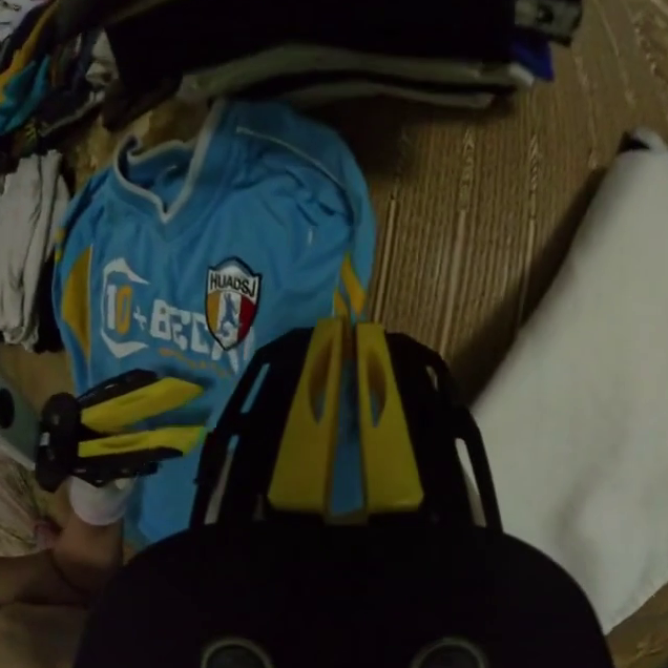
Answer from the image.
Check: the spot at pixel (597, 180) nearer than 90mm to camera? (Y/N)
N

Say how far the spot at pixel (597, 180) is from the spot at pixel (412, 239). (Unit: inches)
Roughly 8.0in in a straight line.

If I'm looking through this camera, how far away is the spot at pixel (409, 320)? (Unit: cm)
I'd estimate 27.4cm.

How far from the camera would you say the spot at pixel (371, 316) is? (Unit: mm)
Roughly 282mm from the viewpoint.

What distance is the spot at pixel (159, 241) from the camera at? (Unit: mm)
The camera is 354mm from the spot at pixel (159, 241).

